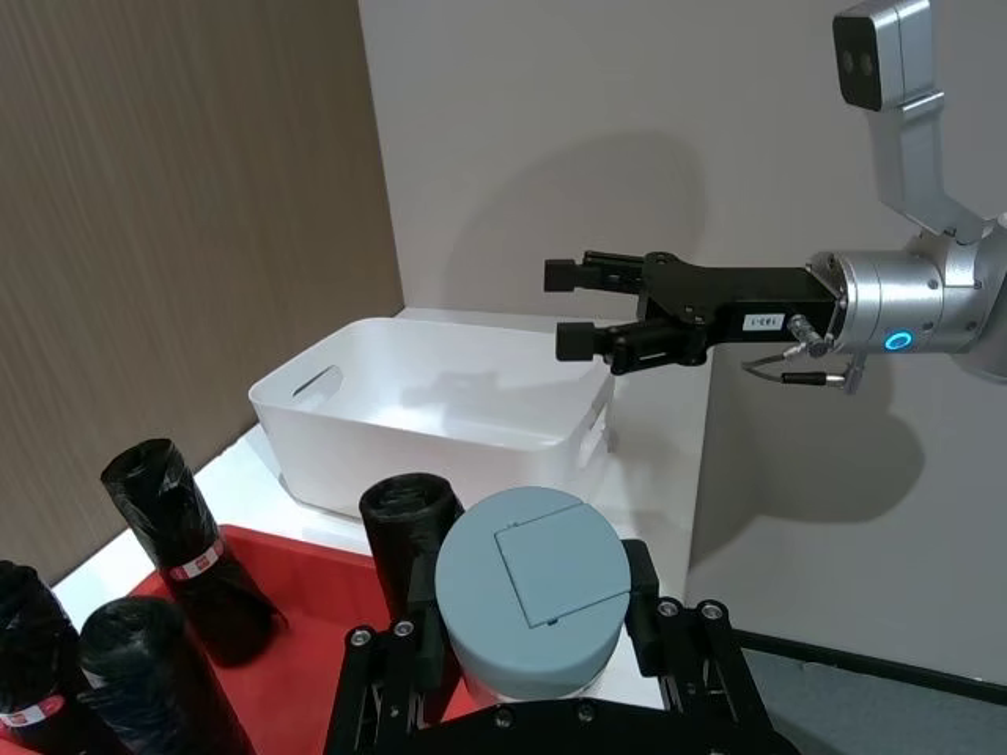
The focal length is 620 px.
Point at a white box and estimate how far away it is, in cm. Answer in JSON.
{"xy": [474, 405], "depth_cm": 68.5}
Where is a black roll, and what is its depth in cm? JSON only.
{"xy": [148, 480], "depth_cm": 35.4}
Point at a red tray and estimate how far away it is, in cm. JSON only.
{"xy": [326, 590], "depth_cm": 43.4}
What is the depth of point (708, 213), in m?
0.824
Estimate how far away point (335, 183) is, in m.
0.827
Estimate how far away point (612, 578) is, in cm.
16.0
